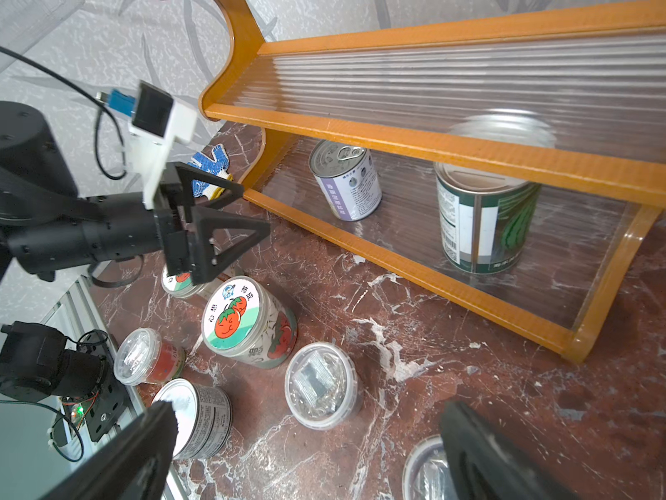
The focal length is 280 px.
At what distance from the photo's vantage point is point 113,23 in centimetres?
54.0

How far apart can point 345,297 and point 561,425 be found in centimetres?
21.7

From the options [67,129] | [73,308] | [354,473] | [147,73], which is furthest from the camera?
[147,73]

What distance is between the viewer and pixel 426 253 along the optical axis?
34.8 cm

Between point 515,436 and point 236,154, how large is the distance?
62.7 centimetres

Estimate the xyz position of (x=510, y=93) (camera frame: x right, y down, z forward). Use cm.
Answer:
(13.3, -11.0, 22.5)

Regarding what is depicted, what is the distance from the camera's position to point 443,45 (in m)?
0.27

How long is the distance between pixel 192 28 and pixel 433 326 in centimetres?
79.9

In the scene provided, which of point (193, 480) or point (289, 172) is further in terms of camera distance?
point (289, 172)

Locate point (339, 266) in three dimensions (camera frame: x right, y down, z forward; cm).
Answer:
(0.7, 2.0, 38.4)

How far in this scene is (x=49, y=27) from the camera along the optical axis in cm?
47.2

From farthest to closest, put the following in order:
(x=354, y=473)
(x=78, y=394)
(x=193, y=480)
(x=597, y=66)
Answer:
(x=78, y=394)
(x=193, y=480)
(x=354, y=473)
(x=597, y=66)

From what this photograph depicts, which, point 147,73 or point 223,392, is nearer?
point 223,392

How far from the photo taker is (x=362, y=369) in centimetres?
31.2

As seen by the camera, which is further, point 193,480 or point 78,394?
point 78,394

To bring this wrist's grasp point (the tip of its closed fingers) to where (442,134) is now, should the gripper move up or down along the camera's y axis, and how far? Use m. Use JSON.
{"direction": "up", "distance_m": 0.131}

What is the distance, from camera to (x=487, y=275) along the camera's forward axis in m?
0.30

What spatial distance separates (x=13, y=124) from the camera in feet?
0.55

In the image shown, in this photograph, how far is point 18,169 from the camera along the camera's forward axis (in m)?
0.16

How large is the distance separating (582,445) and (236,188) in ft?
1.29

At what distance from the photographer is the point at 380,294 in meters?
0.34

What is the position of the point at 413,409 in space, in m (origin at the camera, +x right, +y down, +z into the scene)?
(0.076, 0.143, 0.279)

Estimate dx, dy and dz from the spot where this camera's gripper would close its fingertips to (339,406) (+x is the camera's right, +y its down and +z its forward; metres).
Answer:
(0.013, 0.075, 0.150)

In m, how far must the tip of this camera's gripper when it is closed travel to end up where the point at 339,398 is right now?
0.17

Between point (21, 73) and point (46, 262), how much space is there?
522 mm

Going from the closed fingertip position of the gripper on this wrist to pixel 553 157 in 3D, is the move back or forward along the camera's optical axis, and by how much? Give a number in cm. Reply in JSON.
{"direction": "forward", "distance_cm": 8.5}

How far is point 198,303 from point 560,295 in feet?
1.36
